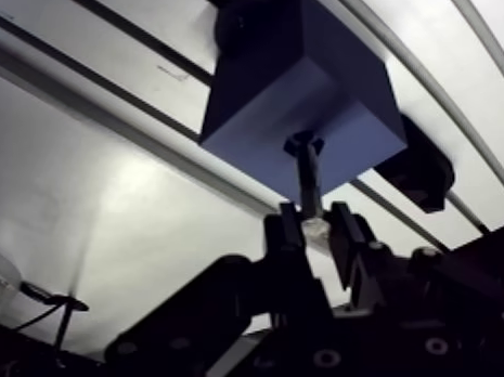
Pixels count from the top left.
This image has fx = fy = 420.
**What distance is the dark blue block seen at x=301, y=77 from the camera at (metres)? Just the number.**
0.168

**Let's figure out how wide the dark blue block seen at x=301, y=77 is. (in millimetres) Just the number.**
109

